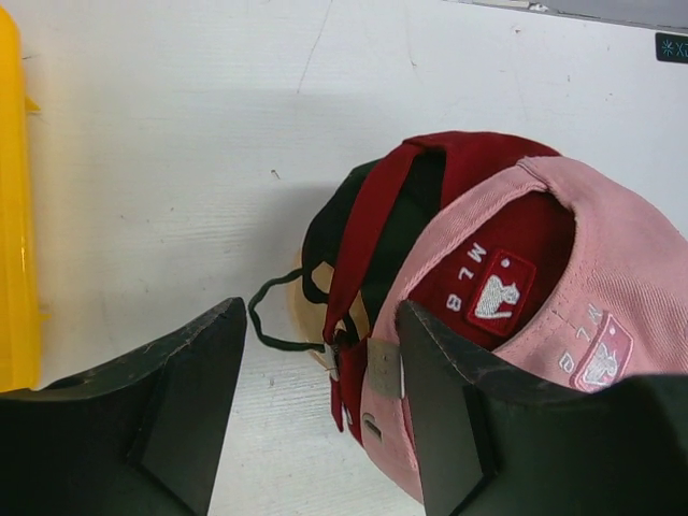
Depth to the pink cap @ (602, 290), please. No need to be exact.
Answer: about 14 cm
Verify: the red cap @ (371, 215) has smaller depth from the camera than the surface at (203, 98).
Answer: yes
depth from camera for the surface at (423, 461)
No need to be exact.
Answer: about 11 cm
Can you tell if the surface at (47, 370) is closer to the camera than the surface at (453, 334)?
Answer: no
Between the surface at (87, 219) and the surface at (299, 67), which is nearer the lens?
Answer: the surface at (87, 219)
How much distance separates the camera from the surface at (200, 190)? No need to be exact.
Answer: about 34 cm
